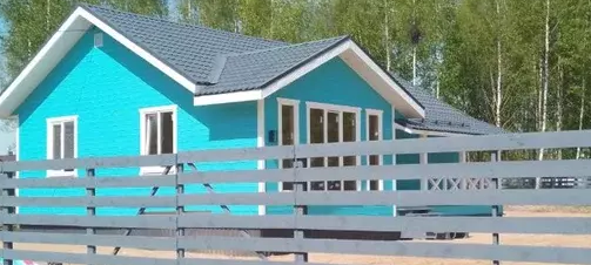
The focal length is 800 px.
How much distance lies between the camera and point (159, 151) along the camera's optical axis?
52.5 ft

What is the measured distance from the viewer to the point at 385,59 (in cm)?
3624

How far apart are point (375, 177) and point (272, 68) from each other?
8.89 metres

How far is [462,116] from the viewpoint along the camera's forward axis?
23.0 meters

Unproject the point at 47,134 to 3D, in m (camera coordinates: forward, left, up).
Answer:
(18.80, 5.69, -0.05)

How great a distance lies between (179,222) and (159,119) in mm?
8701

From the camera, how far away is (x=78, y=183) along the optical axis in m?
8.86

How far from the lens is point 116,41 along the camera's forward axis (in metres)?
17.0

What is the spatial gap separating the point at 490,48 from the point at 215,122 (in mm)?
22770

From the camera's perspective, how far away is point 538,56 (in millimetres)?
33607

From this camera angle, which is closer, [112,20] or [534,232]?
[534,232]

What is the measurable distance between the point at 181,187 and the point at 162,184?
0.86ft

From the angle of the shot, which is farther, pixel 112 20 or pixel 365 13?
pixel 365 13

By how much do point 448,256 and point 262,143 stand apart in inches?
355

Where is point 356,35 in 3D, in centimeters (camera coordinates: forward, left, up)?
(3681, -284, 445)

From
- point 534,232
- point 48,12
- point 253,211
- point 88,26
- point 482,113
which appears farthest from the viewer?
point 482,113

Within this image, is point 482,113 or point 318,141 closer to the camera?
point 318,141

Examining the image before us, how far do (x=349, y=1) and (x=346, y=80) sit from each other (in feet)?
70.1

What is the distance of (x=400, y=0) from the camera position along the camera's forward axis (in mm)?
35411

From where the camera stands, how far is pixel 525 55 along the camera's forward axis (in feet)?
111

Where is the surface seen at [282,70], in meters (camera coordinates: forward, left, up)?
(14.59, 0.22, 1.12)

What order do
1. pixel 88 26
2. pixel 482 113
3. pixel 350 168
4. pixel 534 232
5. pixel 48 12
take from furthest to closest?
pixel 482 113 → pixel 48 12 → pixel 88 26 → pixel 350 168 → pixel 534 232

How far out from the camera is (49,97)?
18.8 m
